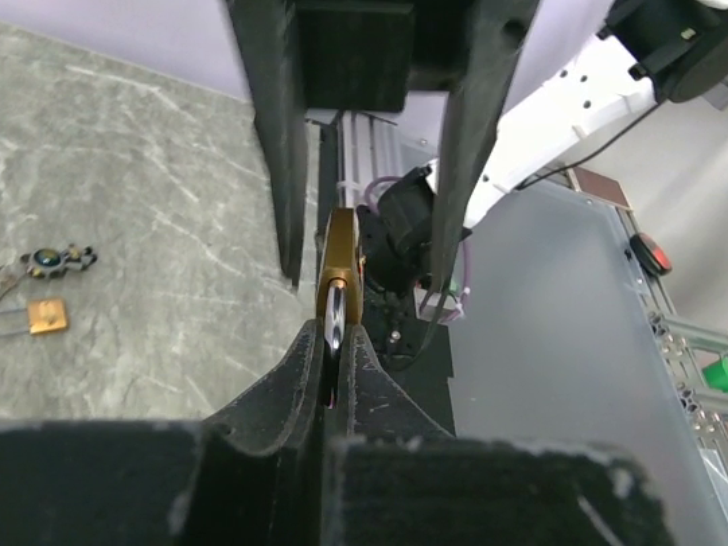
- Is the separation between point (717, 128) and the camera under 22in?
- no
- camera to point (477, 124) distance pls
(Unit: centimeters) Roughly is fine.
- about 16cm
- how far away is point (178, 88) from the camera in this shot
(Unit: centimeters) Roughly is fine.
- about 65cm
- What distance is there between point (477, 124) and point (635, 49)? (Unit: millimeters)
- about 336mm
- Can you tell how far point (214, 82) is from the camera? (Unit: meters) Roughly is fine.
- about 0.70m
